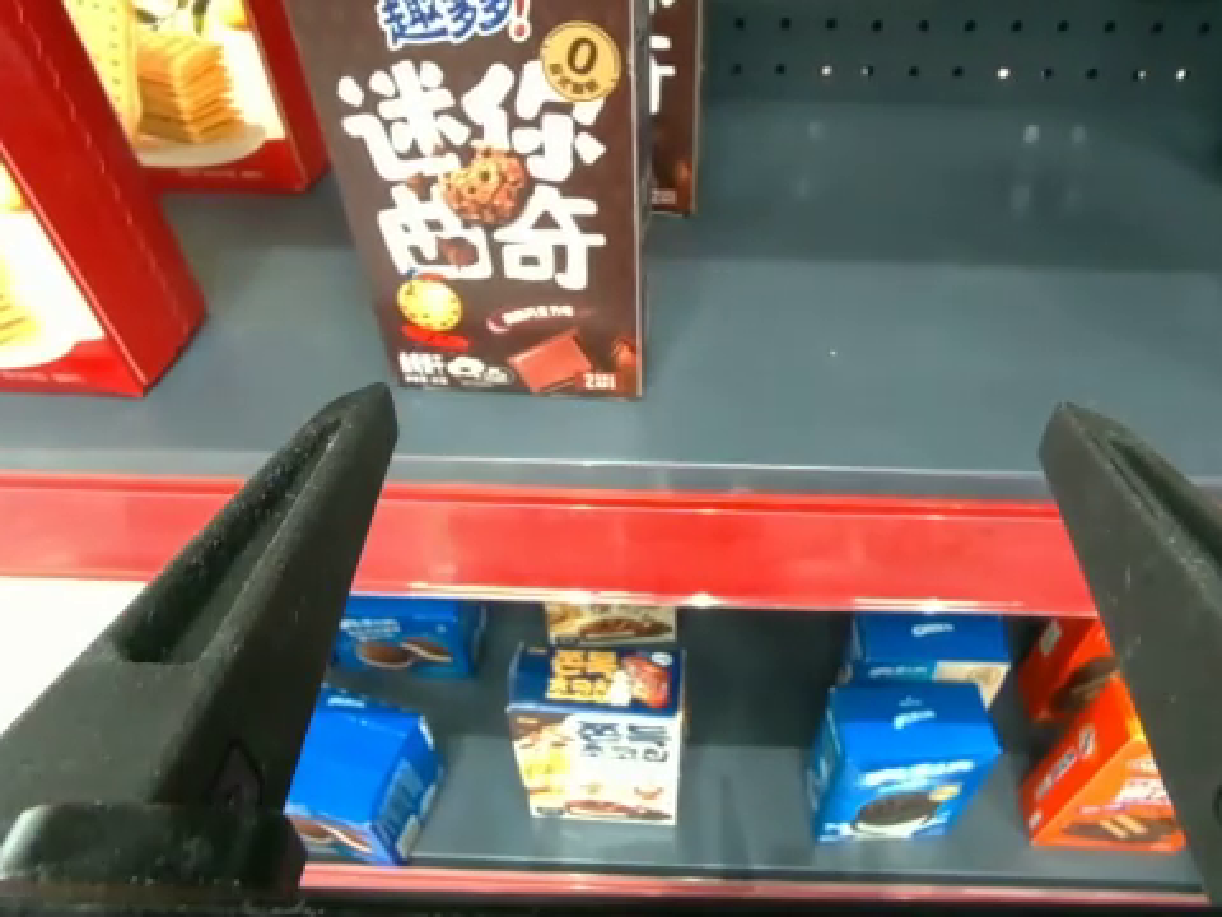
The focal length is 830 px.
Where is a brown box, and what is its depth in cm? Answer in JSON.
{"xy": [479, 105], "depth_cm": 23.0}
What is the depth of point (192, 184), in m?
0.403
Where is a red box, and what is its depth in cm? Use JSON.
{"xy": [16, 281], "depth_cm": 27.0}
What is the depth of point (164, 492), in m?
0.286
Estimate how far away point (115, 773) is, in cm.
6.5
